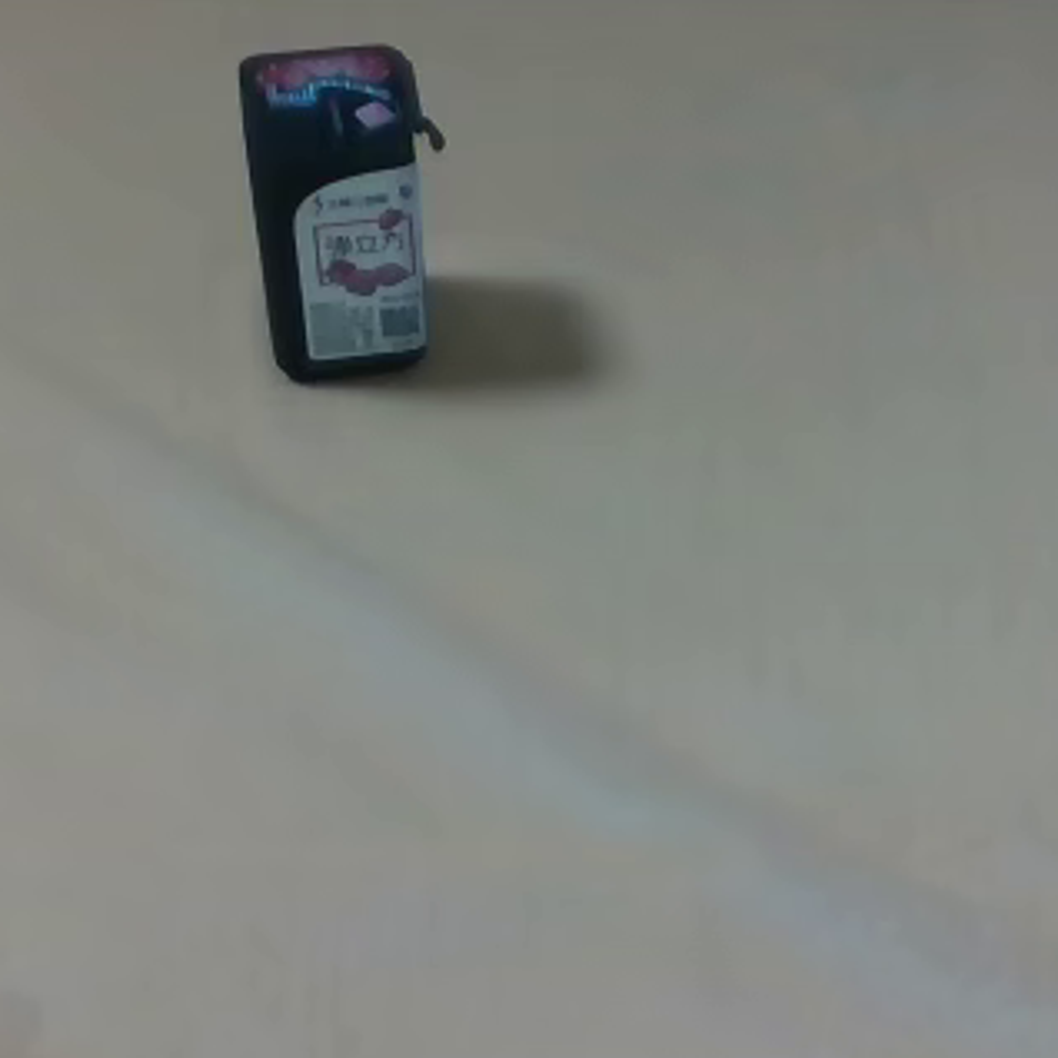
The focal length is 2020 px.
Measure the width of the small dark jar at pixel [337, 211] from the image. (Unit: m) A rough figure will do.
0.04 meters
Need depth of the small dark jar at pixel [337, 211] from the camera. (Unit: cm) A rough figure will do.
50 centimeters
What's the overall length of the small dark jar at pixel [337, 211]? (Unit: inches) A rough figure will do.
3 inches
